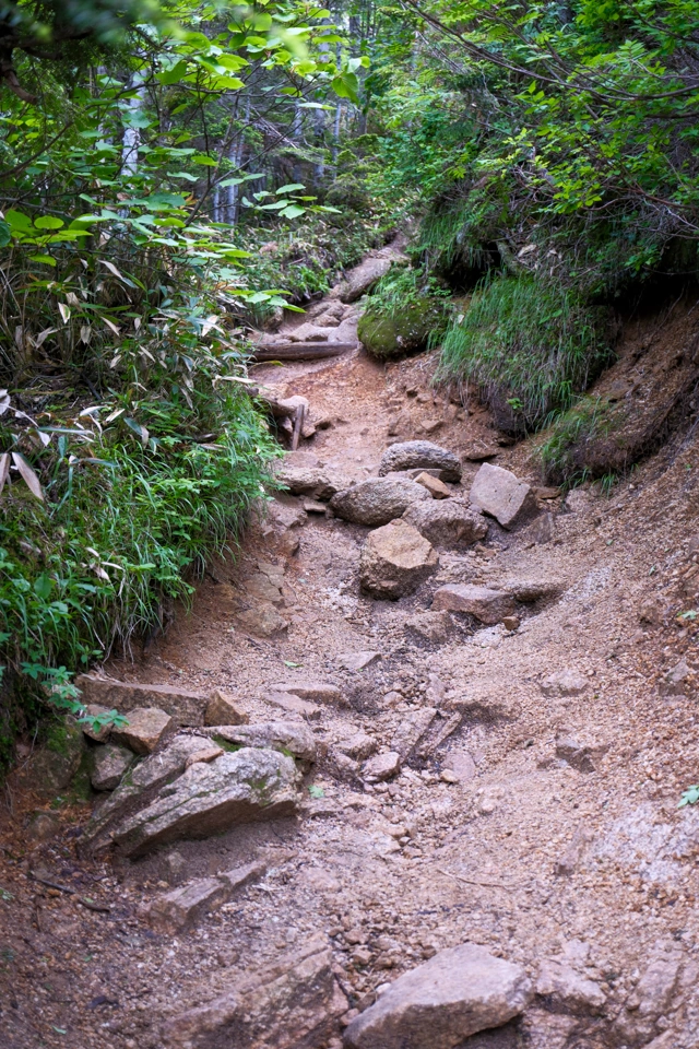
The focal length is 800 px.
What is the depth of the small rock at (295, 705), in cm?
374.4
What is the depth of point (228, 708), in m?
3.38
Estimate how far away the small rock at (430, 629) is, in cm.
463.3
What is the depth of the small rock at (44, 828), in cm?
285.2
